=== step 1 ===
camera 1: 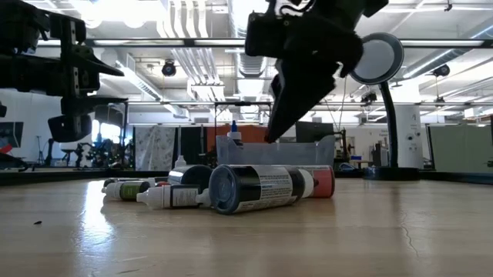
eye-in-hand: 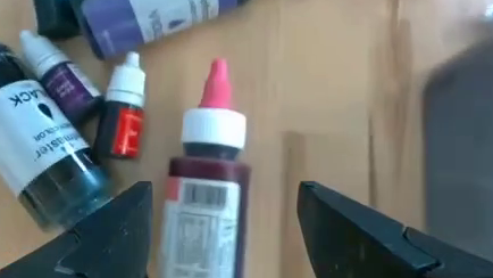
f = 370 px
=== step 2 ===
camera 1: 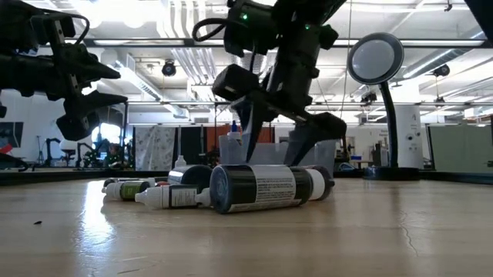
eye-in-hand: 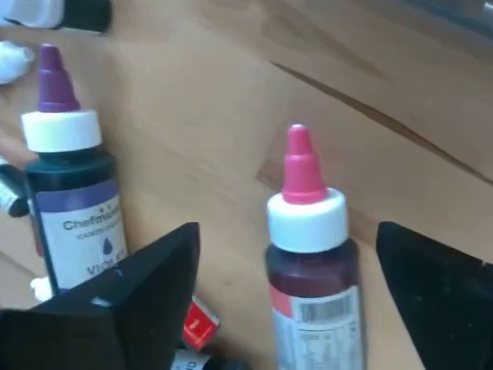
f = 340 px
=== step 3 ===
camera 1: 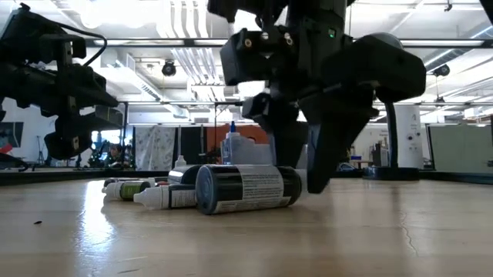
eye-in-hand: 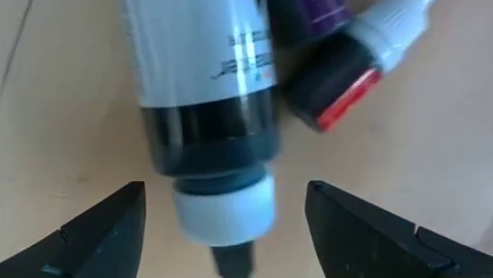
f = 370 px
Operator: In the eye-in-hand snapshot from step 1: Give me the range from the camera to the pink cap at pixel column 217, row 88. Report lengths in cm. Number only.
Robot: 16.1
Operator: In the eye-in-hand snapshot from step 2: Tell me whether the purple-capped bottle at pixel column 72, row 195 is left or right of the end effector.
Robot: left
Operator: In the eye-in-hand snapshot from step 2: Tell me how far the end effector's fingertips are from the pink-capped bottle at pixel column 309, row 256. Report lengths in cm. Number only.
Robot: 1.1
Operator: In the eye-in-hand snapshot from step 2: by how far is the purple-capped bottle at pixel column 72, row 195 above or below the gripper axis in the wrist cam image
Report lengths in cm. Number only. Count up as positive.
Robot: +0.4
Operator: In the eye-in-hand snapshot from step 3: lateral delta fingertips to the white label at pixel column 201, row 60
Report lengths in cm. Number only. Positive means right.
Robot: -1.0
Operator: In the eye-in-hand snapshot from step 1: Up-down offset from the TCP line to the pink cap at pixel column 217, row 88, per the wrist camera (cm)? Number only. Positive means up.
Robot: +2.0
